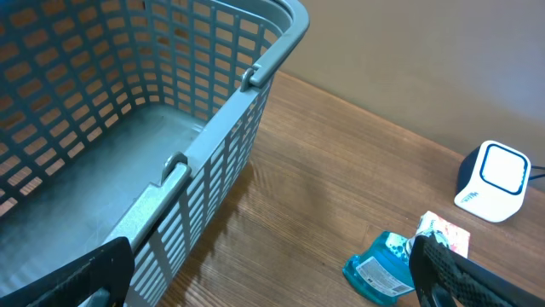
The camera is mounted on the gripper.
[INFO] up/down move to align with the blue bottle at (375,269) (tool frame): down 21 cm
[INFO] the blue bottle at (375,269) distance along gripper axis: 18 cm
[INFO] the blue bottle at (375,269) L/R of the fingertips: right
